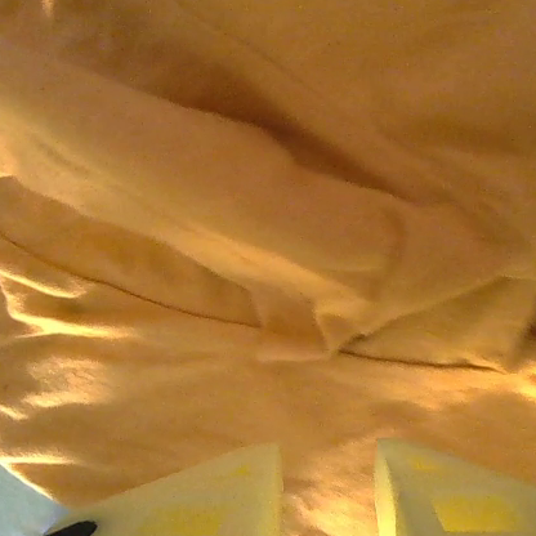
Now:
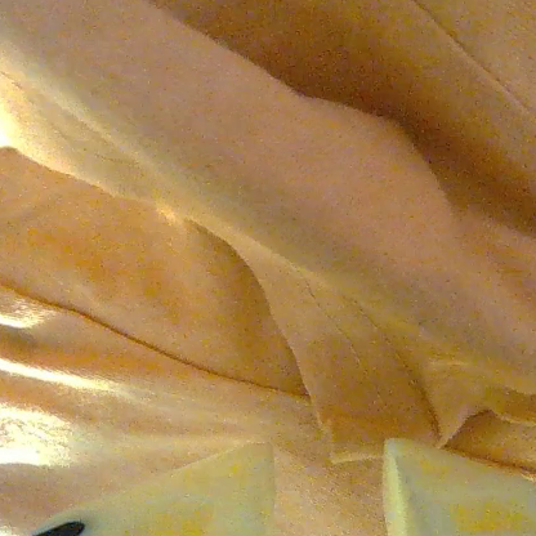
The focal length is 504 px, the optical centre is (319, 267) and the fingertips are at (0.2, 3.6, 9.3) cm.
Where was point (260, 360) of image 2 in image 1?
[224, 302]
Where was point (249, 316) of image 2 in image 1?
[217, 273]
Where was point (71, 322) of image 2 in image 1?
[104, 291]
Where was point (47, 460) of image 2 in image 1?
[92, 398]
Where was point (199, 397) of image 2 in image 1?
[187, 334]
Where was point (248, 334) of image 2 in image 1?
[216, 285]
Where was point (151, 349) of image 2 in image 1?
[155, 304]
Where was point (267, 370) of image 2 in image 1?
[229, 309]
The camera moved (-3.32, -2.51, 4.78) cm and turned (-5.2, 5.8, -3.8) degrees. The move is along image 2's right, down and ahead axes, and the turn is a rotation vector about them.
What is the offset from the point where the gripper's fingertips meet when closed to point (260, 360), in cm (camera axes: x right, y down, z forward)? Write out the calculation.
In image 1: (224, 302)
Lens distortion: small
With the camera's turn undone = (224, 302) rotated by (5.2, -5.8, 3.8) degrees = (170, 248)
Disparity in y = 248 − 360 = -112 px
Pixels from centre = 248 − 267 = -19 px
Depth = (focal length × move down − pixels from centre × move ahead) / disparity = (504 × (-2.51) − (-19) × 4.78) / (-112) = (-1265.04 − (-90.82)) / (-112) = -1174.22 / (-112) = 10.5 cm
Right of the camera = (x − centre x) × depth / focal length = (260 − 319) × 10.5 / 504 = -1.2 cm
Down from the camera = (y − centre y) × depth / focal length = (360 − 267) × 10.5 / 504 = 1.9 cm
From the fingertips = (right, down, depth) − fingertips = (-1.2, 1.9, 10.5) − (0.2, 3.6, 9.3) = (-1.4, -1.7, 1.2) cm
If I closed now, would that point be between the fingertips? no
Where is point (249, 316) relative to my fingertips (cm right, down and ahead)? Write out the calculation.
In image 1: (217, 273)
Lens distortion: small
With the camera's turn undone = (217, 273) rotated by (5.2, -5.8, 3.8) degrees = (163, 218)
Disparity in y = 218 − 316 = -98 px
Pixels from centre = 218 − 267 = -49 px
Depth = (focal length × move down − pixels from centre × move ahead) / disparity = (504 × (-2.51) − (-49) × 4.78) / (-98) = (-1265.04 − (-234.22)) / (-98) = -1030.82 / (-98) = 10.5 cm
Right of the camera = (x − centre x) × depth / focal length = (249 − 319) × 10.5 / 504 = -1.5 cm
Down from the camera = (y − centre y) × depth / focal length = (316 − 267) × 10.5 / 504 = 1.0 cm
From the fingertips = (right, down, depth) − fingertips = (-1.5, 1.0, 10.5) − (0.2, 3.6, 9.3) = (-1.7, -2.6, 1.2) cm
If I closed now, would that point be between the fingertips? no
